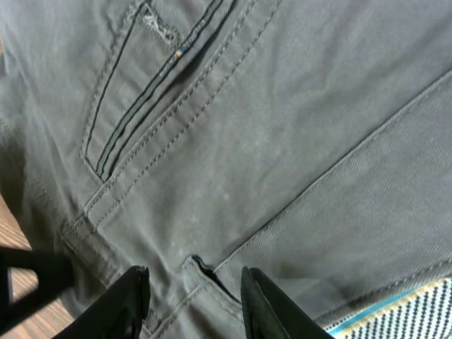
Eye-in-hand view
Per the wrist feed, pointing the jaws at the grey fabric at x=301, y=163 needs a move up.
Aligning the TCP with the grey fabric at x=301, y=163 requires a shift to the right.
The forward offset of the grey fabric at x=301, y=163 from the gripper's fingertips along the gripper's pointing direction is 4.9 cm.
